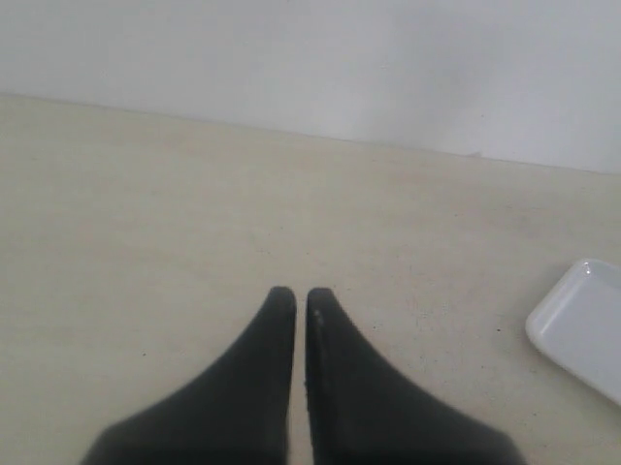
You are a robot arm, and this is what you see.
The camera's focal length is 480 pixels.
> Point to the tray, then give the depth in m.
(582, 325), 0.426 m
